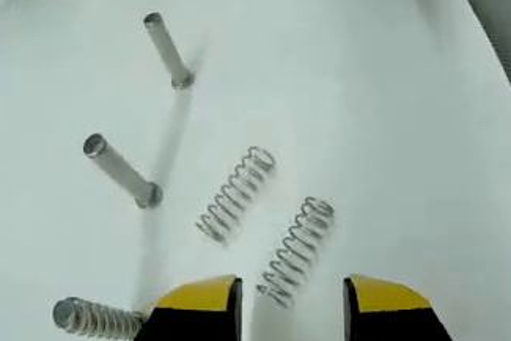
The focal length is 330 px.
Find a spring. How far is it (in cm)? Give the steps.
Location: (225, 212)
Edges: (208, 234), (266, 151)
Size in pixels = sqrt((266 - 208)^2 + (234 - 151)^2) = 101 px
Real size ≈ 5.5 cm
Depth = focal length * real size / size in pixels = 330 * 5.5 / 101 = 18.0 cm
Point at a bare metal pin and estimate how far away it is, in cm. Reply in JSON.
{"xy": [148, 194], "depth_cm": 17.2}
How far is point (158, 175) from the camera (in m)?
0.186
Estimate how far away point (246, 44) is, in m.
0.241
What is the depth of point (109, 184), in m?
0.187
